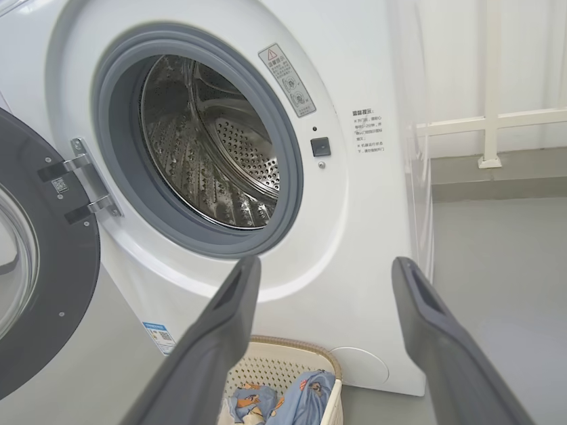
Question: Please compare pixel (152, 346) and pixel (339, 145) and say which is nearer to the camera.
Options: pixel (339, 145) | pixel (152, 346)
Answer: pixel (339, 145)

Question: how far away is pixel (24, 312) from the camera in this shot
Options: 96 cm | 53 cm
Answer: 53 cm

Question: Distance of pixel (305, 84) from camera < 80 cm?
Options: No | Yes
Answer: Yes

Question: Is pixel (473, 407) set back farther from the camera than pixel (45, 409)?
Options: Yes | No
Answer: No

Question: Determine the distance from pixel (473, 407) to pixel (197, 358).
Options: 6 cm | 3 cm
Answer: 6 cm

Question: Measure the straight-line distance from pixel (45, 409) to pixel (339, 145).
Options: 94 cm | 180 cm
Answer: 94 cm

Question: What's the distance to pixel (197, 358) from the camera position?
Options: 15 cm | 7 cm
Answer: 7 cm

